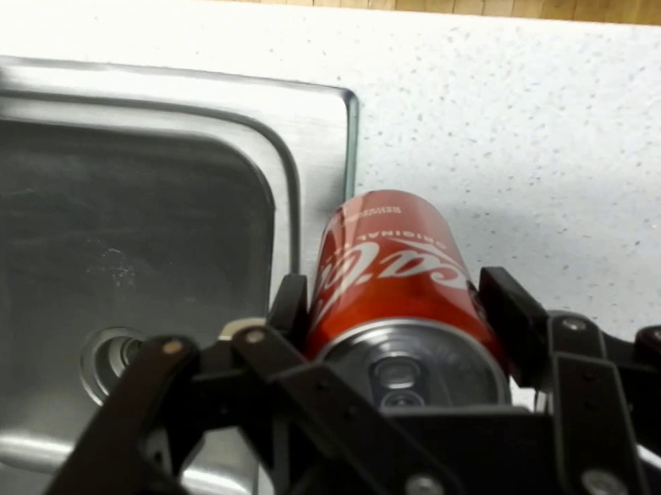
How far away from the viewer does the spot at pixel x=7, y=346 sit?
approx. 53.9 cm
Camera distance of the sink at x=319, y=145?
approx. 30.1 cm
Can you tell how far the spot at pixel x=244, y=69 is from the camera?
approx. 29.3 cm
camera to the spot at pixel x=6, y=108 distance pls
approx. 31.9 cm
